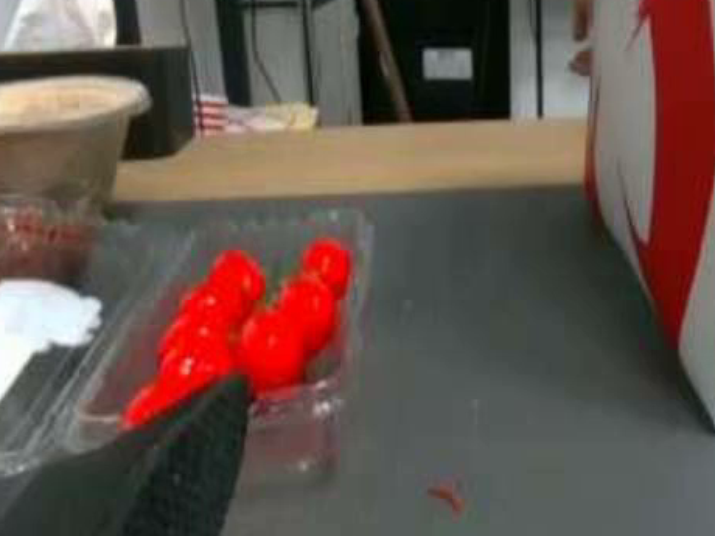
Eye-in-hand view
Is distance camera to the spot at pixel (389, 351) smaller than 70 cm? Answer: yes
Of the spot at pixel (64, 20) and the spot at pixel (378, 100), which lies nearer to the camera? Answer: the spot at pixel (64, 20)
From this vantage point, how far off is the spot at pixel (185, 510) in centimeters? Answer: about 9.8 cm
I need to know which is nearer the camera, the spot at pixel (334, 519) or the spot at pixel (5, 300). Answer: the spot at pixel (334, 519)
Tell me how far into the scene the spot at pixel (448, 485) sits, measured from the camera. In centimeters, please. Answer: about 27.4 cm
Based on this photo, what's the distance between the spot at pixel (185, 510) and the spot at pixel (378, 100) in centimeters? Answer: about 282.2 cm
Can you measure the spot at pixel (389, 351) to the spot at pixel (334, 519) in centimeters? Answer: about 11.6 cm
